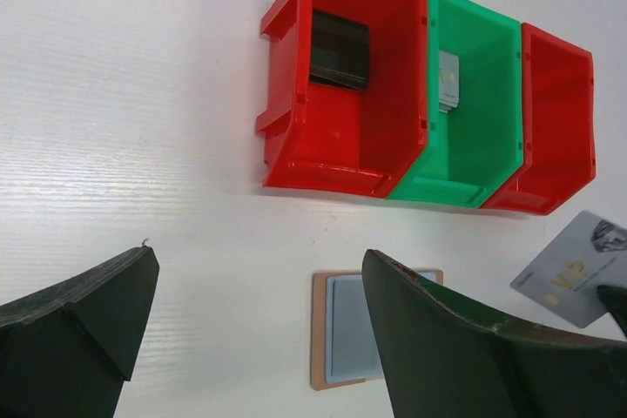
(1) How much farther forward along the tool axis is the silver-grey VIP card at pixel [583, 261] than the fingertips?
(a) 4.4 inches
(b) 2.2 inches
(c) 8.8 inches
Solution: (b) 2.2 inches
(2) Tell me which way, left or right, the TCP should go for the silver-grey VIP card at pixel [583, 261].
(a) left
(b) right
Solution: (b) right
